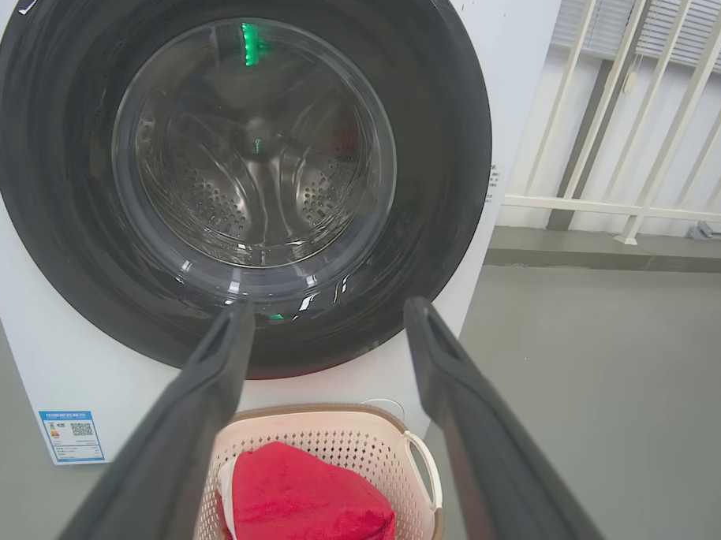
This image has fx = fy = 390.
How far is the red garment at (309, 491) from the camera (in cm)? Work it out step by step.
Physical size ≈ 19.7 cm
Edge pixels: (232, 491), (379, 491)
Size in pixels = 379 − 232 = 147 px
Distance from the camera = focal length × physical size ÷ size in pixels = 390 × 19.7 ÷ 147 = 52.3 cm
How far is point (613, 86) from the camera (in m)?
1.451
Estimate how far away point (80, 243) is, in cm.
39.8
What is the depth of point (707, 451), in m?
0.777
